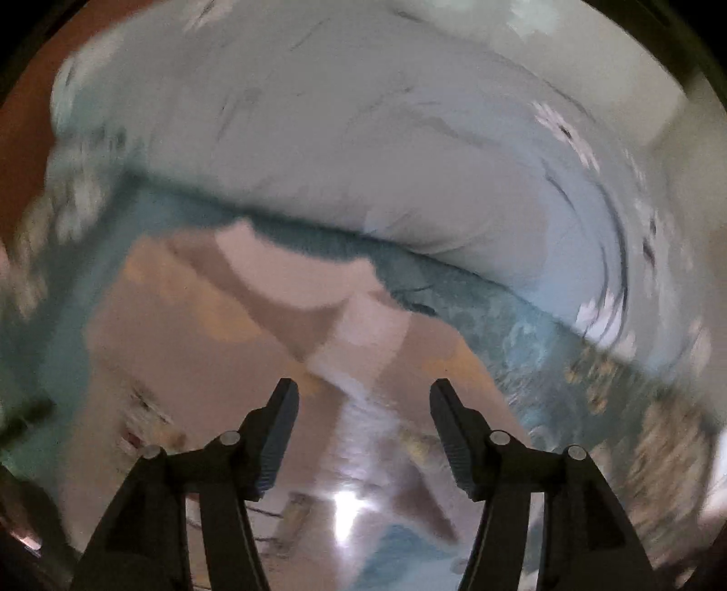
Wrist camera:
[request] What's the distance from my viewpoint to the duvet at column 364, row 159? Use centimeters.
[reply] It's about 26.5 centimeters away.
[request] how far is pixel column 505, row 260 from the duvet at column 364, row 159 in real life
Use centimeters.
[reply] ~18.0 centimeters
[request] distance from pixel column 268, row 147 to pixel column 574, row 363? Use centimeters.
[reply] About 41.4 centimeters, straight-line.
